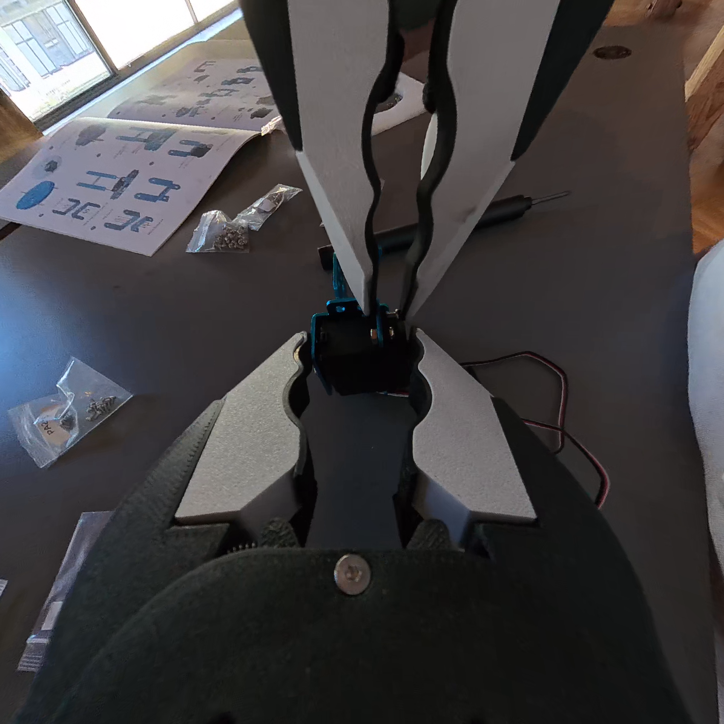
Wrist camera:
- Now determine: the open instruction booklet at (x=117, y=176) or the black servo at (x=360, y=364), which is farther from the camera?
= open instruction booklet
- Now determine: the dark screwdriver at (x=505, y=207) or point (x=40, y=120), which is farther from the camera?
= point (x=40, y=120)
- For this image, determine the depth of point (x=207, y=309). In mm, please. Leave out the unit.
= 227
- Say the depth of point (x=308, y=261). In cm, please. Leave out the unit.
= 23.9
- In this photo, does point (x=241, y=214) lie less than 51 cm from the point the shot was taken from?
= Yes.
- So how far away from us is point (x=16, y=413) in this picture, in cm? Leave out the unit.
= 18.4
